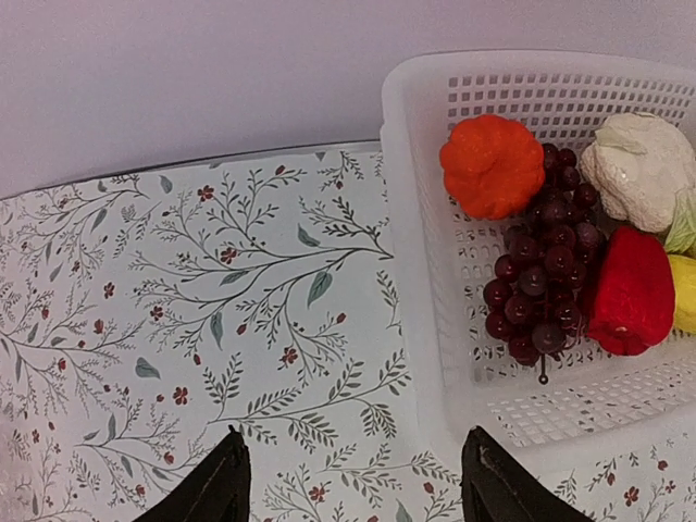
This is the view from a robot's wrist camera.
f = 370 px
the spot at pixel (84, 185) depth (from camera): 0.386 m.
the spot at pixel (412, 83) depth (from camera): 0.228 m.
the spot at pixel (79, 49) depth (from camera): 0.215 m.
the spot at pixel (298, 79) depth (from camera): 0.277 m.
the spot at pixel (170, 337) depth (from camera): 0.303 m.
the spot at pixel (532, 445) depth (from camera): 0.158 m.
